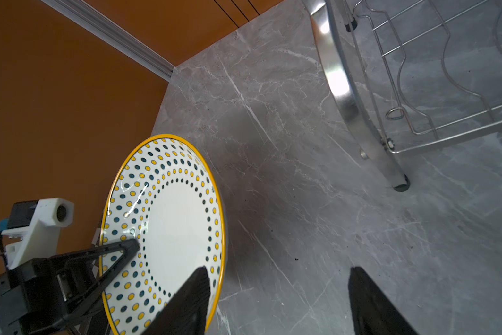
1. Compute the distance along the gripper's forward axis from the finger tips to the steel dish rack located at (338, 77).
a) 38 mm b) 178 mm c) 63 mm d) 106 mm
c
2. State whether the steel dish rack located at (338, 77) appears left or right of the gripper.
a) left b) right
b
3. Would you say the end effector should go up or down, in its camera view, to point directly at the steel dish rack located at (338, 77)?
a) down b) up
b
